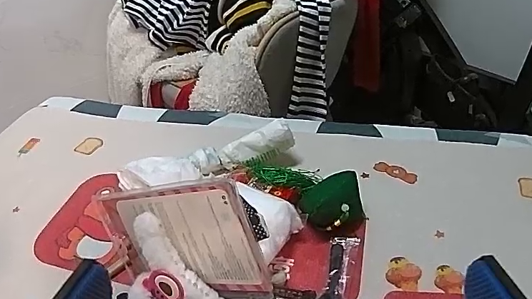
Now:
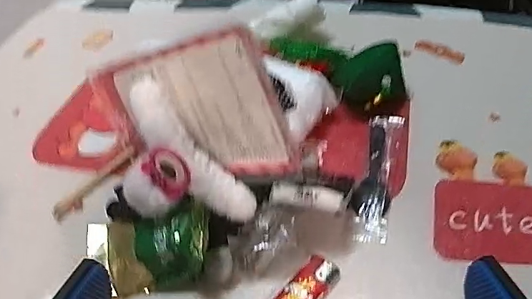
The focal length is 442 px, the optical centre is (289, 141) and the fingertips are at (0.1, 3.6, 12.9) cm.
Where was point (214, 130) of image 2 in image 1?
[201, 256]
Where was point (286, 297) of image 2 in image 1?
out of view
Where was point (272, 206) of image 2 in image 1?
out of view
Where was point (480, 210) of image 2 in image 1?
out of view
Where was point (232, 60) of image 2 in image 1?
[218, 205]
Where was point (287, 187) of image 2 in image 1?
out of view
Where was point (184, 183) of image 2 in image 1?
[178, 298]
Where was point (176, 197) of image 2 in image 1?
out of view
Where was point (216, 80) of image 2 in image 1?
[204, 218]
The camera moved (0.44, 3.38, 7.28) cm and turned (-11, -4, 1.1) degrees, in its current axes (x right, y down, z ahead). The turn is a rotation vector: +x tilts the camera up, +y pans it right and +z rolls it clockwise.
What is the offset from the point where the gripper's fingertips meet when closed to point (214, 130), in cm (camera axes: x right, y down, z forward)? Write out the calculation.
Same point in image 1: (201, 256)
Lens distortion: too large to triangulate
Depth ≈ 28.6 cm
Right of the camera = (x − centre x) × depth / focal length = (214 − 289) × 28.6 / 442 = -4.9 cm
Down from the camera = (y − centre y) × depth / focal length = (130 − 141) × 28.6 / 442 = -0.7 cm
From the fingertips = (right, down, depth) − fingertips = (-4.9, -0.7, 28.6) − (0.1, 3.6, 12.9) = (-5.0, -4.3, 15.7) cm
Between the fingers? no
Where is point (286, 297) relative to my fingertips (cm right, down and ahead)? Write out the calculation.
Same point in image 1: out of view, so can't triangulate
Depth ≈ 27.1 cm
Right of the camera ≈ -0.2 cm
Down from the camera ≈ 10.1 cm
From the fingertips = (right, down, depth) − fingertips = (-0.2, 10.1, 27.1) − (0.1, 3.6, 12.9) = (-0.3, 6.5, 14.2) cm
Between the fingers? no
